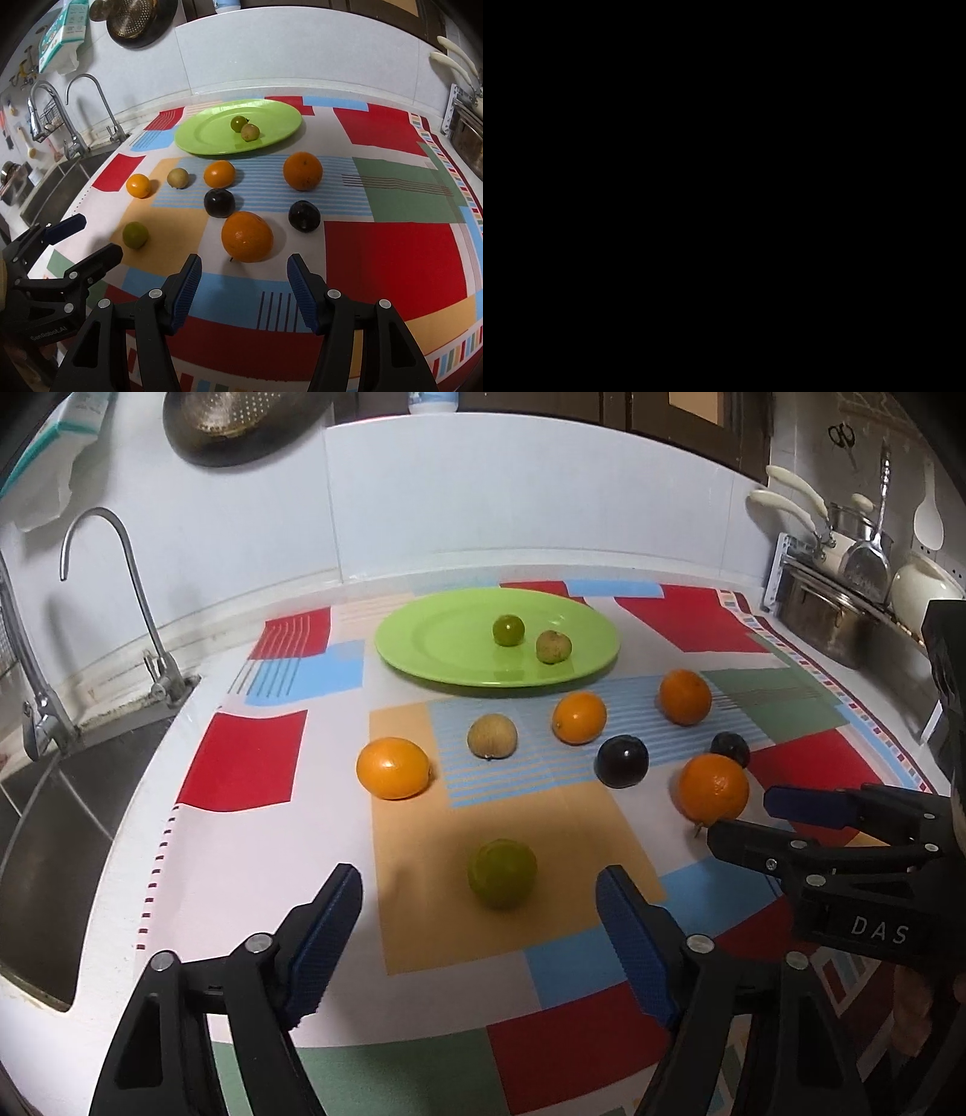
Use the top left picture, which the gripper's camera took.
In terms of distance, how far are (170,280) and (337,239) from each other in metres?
0.137

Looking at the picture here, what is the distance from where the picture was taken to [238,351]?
0.102 metres

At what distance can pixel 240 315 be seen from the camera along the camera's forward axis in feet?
0.394

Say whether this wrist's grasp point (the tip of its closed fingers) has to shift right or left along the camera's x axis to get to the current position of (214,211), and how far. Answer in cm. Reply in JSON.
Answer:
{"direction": "left", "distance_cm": 2.9}

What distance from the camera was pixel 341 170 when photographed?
0.203 m

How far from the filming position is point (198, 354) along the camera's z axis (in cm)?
10.2

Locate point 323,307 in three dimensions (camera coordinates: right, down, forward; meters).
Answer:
(0.034, 0.043, 0.066)

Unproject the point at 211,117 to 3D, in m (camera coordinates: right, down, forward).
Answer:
(-0.065, -0.182, 0.339)

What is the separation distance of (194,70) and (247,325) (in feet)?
1.631

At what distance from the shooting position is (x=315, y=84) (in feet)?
1.087

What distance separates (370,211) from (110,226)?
310 millimetres

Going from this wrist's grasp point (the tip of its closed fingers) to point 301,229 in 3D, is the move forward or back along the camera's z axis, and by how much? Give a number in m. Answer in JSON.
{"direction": "forward", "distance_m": 0.021}

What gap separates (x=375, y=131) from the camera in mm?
260

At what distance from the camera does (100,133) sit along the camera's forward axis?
51.8 cm

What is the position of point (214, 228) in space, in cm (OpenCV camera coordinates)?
(-2.8, 2.0, 17.5)

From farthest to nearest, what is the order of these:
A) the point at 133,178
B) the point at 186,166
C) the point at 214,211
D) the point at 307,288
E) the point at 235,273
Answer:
1. the point at 186,166
2. the point at 133,178
3. the point at 214,211
4. the point at 235,273
5. the point at 307,288

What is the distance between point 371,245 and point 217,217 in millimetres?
150

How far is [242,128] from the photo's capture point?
25.2 centimetres

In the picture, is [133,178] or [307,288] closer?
[307,288]

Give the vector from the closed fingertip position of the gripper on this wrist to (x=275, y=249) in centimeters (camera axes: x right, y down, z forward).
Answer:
(2.5, -0.1, 2.3)

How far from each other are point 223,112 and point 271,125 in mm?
126

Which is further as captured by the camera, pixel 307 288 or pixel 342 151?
pixel 342 151

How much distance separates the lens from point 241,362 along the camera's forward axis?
9.6 centimetres

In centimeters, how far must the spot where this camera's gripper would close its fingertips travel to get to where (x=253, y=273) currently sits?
2.1

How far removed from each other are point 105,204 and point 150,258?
0.508 feet

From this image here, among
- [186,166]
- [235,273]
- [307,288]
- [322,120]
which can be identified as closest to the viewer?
[307,288]

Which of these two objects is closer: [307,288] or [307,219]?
[307,288]
